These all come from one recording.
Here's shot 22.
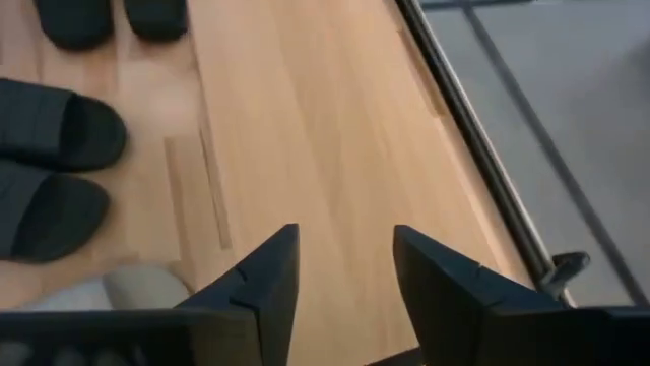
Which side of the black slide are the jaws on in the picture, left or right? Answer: Right.
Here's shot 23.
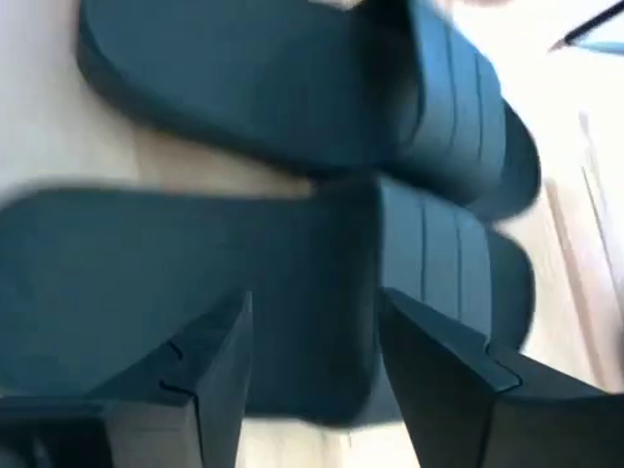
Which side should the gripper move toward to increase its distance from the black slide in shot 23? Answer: Right.
